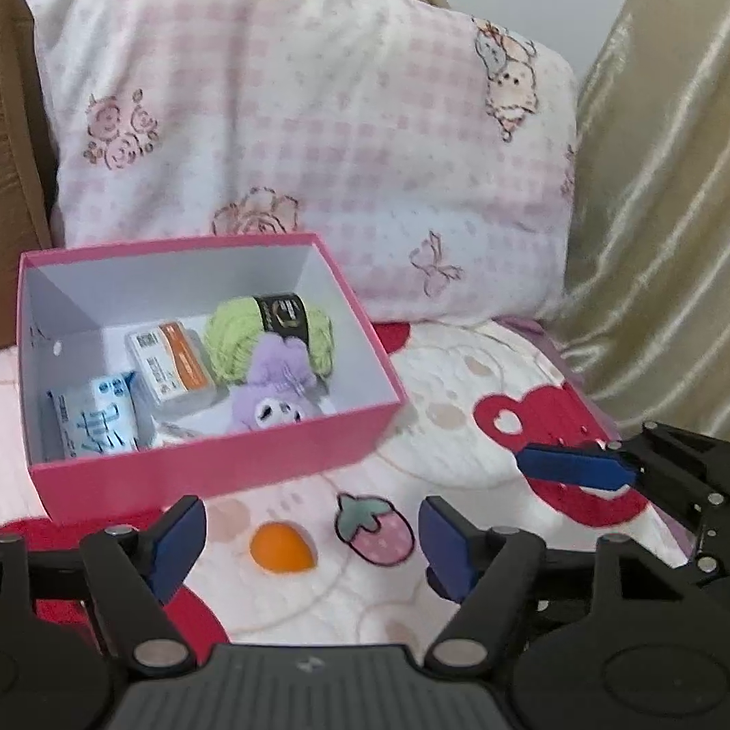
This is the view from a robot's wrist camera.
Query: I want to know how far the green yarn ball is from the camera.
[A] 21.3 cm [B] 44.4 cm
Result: [B]
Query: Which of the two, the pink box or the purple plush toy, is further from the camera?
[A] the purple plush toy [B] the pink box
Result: [A]
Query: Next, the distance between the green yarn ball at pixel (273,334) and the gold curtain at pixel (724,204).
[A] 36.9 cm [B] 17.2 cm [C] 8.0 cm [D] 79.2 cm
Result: [D]
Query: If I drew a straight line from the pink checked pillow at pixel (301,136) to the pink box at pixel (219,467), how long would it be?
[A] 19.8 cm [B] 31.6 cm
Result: [B]
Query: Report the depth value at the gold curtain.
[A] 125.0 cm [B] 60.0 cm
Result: [B]
